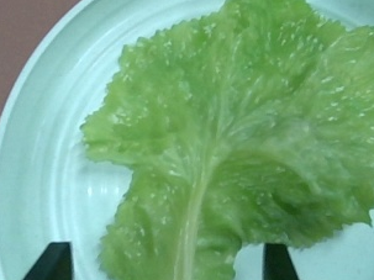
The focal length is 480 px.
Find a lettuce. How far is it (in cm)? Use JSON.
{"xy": [254, 135], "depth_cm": 18.2}
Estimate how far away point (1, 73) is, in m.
0.216
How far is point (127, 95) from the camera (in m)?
0.201
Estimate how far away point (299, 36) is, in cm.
20.5
